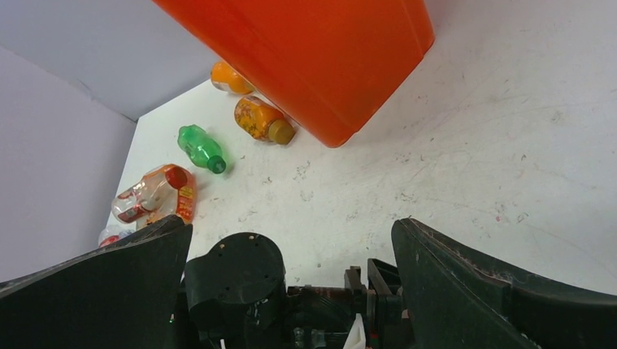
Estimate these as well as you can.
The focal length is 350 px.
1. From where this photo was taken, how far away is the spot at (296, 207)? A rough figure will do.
53 centimetres or so.
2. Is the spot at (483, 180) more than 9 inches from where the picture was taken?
Yes.
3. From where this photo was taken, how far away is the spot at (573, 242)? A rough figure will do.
Its depth is about 33 centimetres.
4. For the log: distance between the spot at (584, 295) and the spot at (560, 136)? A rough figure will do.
Around 37 centimetres.
